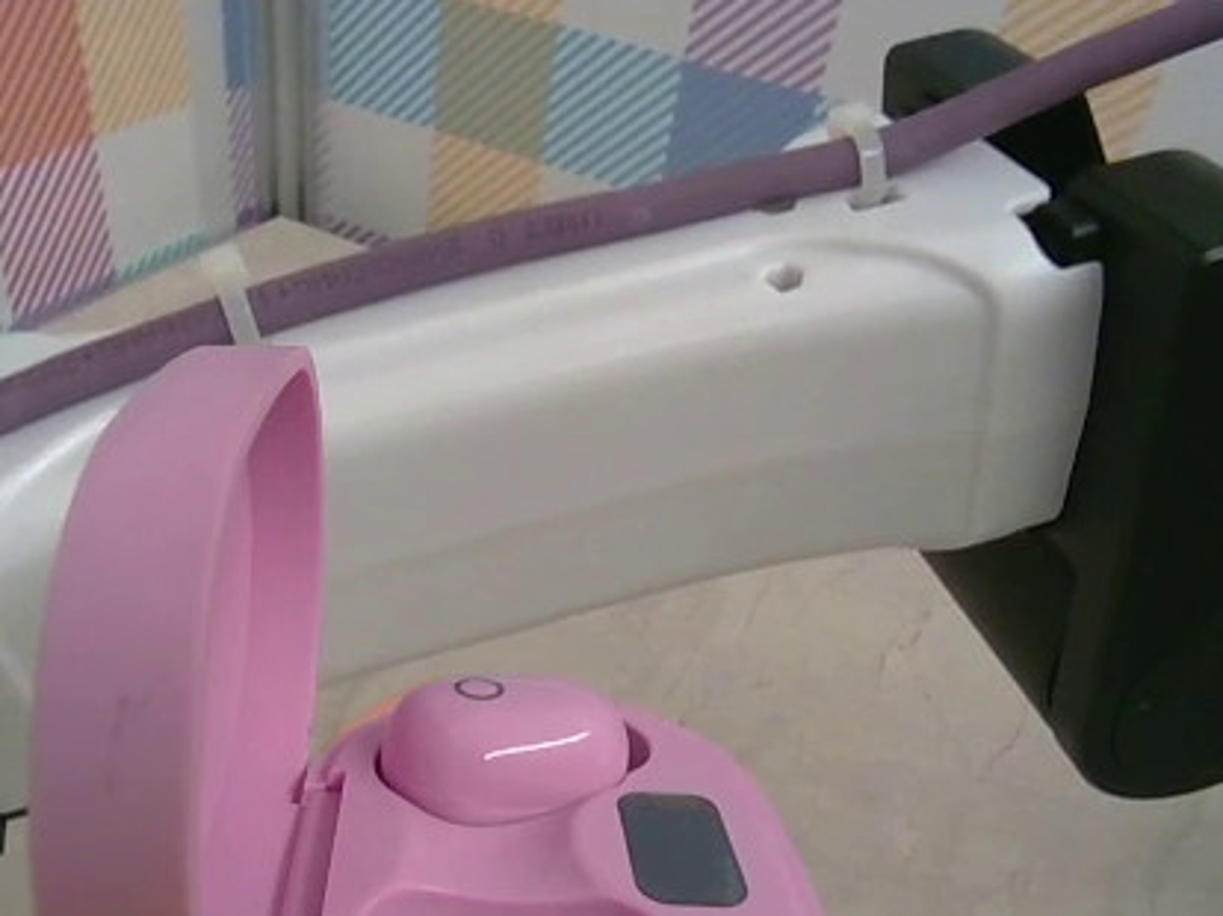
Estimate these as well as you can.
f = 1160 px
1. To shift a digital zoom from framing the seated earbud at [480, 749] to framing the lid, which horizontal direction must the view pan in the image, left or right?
Left.
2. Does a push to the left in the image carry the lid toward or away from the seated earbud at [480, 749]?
Away from.
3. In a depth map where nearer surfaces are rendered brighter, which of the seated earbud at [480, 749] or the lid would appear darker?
The seated earbud.
